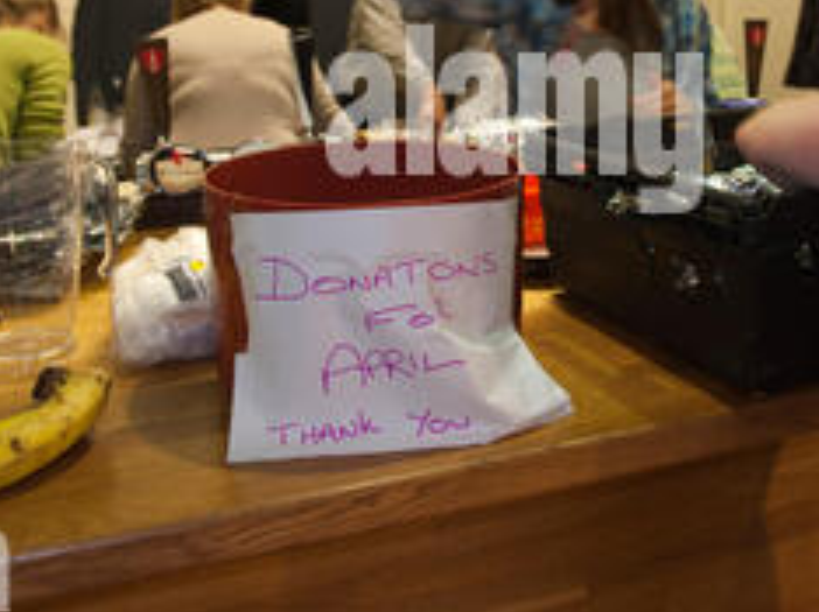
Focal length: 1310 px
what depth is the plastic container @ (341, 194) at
It's 124.3cm away.

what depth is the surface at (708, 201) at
It's 109.8cm away.

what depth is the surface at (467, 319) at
It's 104.5cm away.

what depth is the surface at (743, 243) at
It's 106.5cm away.

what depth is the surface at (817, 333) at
It's 113.5cm away.

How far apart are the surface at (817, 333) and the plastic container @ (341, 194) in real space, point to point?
About 45.6cm apart.

